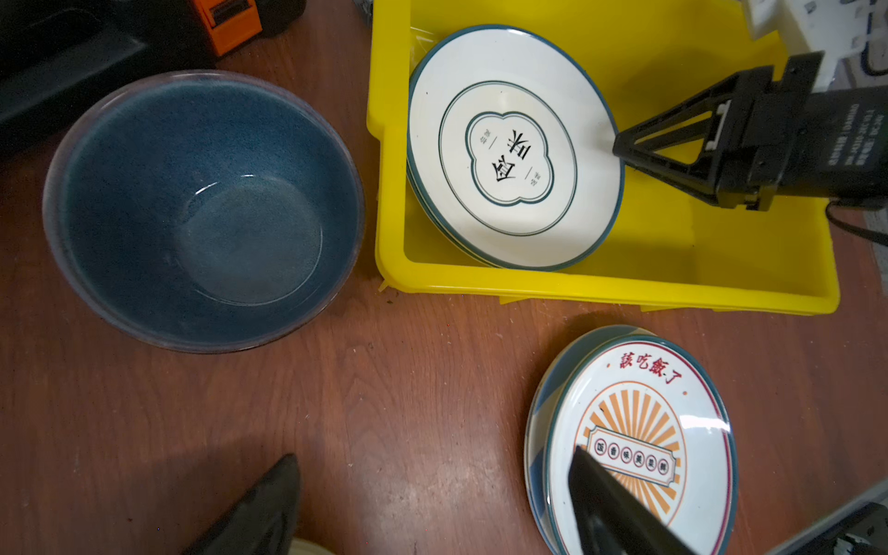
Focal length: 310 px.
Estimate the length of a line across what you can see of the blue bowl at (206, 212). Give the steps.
Actual span ≈ 13.6 cm
Edge pixels: (203, 71), (203, 352)
Span in pixels = 352 - 71 = 281 px
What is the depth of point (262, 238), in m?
0.22
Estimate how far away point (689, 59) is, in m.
0.30
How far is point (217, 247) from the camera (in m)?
0.21
